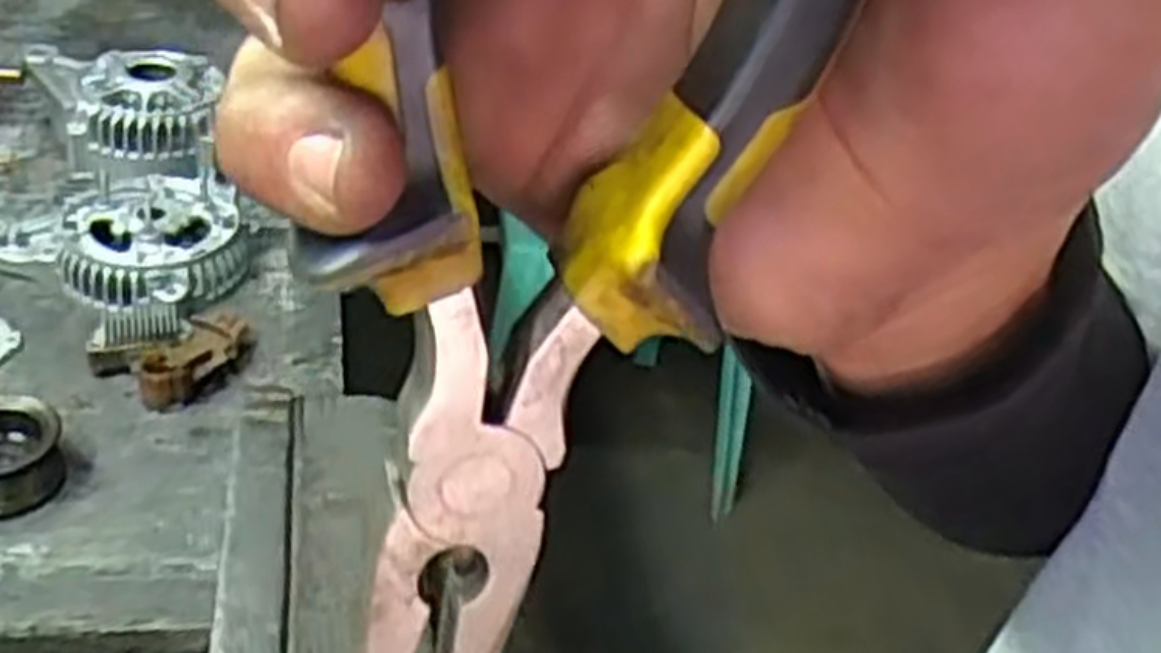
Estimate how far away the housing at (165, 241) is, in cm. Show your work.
Endpoints: (61, 246), (249, 246)
Real size: about 12.3 cm
Size in pixels = 249 - 61 = 188 px
Focal length: about 1220 px
Depth = focal length * real size / size in pixels = 1220 * 12.3 / 188 = 79.8 cm
